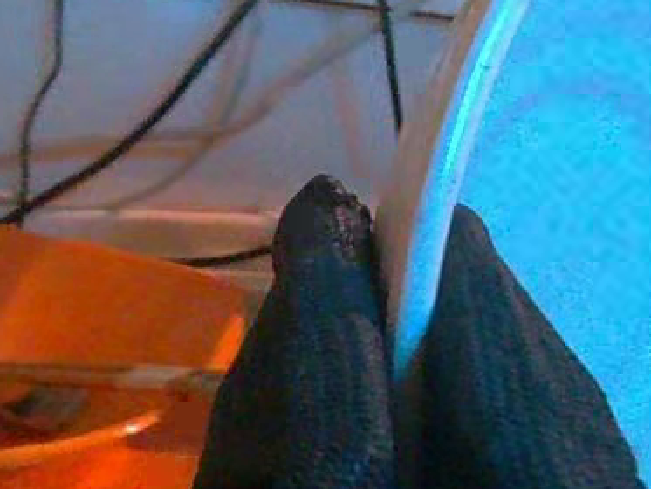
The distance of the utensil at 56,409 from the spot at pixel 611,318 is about 0.26 meters.
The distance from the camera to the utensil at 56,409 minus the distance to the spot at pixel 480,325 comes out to 0.26 meters.
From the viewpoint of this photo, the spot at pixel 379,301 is 0.07 meters away.
